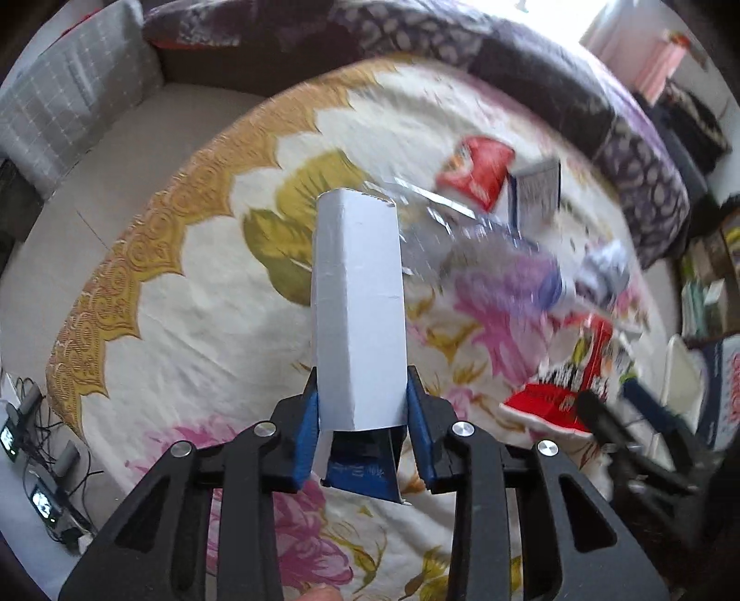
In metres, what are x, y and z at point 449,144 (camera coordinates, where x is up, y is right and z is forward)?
(0.167, 0.088, 0.252)

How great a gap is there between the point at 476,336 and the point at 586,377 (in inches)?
3.49

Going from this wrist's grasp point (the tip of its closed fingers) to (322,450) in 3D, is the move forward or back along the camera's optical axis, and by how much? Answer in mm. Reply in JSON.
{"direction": "back", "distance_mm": 25}

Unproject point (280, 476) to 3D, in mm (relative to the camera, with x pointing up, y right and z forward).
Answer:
(-43, -21, 60)

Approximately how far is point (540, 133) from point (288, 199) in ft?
1.166

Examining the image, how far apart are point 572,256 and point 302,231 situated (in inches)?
10.28

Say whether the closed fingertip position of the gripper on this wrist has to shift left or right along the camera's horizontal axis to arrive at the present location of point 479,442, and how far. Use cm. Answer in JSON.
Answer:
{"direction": "right", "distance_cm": 3.2}

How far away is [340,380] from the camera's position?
0.320ft

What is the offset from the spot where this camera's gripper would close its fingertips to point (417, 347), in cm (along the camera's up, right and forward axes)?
(0.7, 3.6, 5.9)

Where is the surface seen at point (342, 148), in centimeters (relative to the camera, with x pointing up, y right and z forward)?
(14.7, -2.1, 23.5)

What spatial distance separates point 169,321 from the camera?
0.568 feet

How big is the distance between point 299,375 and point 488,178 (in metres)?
0.203

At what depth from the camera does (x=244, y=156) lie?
22.3 cm

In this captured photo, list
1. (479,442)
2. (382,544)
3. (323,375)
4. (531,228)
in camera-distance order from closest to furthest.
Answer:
(479,442), (323,375), (382,544), (531,228)

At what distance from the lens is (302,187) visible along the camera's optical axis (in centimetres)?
21.6

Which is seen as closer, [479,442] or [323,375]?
[479,442]

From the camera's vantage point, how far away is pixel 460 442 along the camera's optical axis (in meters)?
0.069

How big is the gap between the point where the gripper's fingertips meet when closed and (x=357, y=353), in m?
0.036

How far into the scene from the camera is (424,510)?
0.500 feet

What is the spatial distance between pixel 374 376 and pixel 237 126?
29.1cm

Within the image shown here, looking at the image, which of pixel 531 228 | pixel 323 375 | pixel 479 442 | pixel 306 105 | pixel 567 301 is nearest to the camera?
pixel 479 442

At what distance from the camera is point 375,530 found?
0.146m

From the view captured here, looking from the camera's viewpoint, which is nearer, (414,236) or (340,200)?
(340,200)

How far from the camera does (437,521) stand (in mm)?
150

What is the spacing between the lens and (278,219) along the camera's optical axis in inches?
8.08

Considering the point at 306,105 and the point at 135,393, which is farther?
the point at 306,105

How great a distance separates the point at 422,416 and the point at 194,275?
0.609 feet
